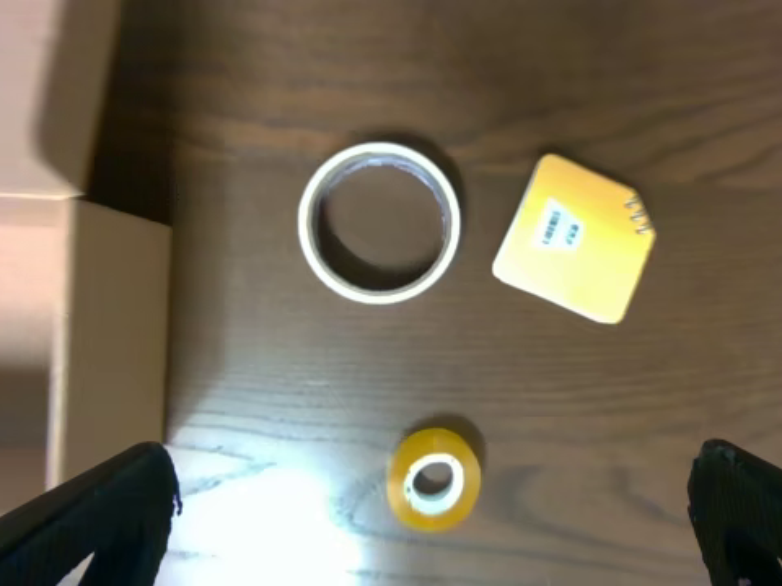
- Compute the distance along the gripper's forward axis from the finger tips to the tape roll at <373, 153>. Report lengths in millimeters. No need to be exact. Don't use digits.
- Two hundred thirty-one millimetres.
- Compute the distance along the gripper's forward axis from the finger tips to the yellow notepad at <580, 238>. Report lengths in millimeters. No need to be exact. Don't use digits.
- Two hundred twenty-four millimetres.
- The tape roll at <373, 153>: lateral and vertical shift needed to align the TCP? Report lengths in millimeters. No need to be exact. Don't use digits.
- Thirty-two millimetres to the left, then eighteen millimetres up.
- The yellow notepad at <580, 238>, left or right of the fingertips, and how much? Report lengths in millimeters. No need to be exact. Don't use digits.
- Eighty-eight millimetres to the right.
